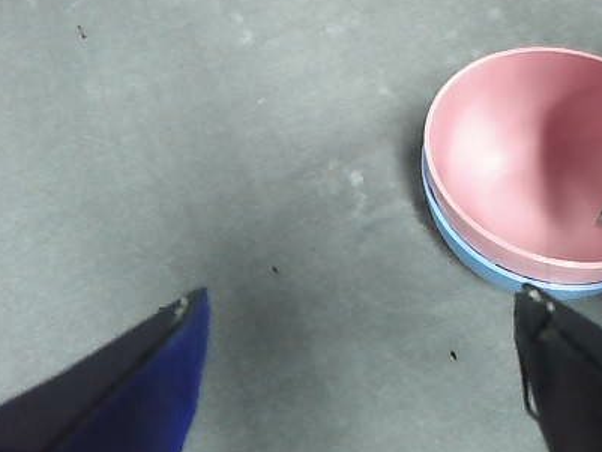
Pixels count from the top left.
Prompt: Which way does the red bowl seen at (536, 131) travel if it's shoved outward, away from the photo's middle, right or left?
Response: Right.

Prompt: For someone facing the lens head-on, which arm, left or right, would have to reach across their body to touch the blue bowl seen at (446, 229)?
Response: Right.

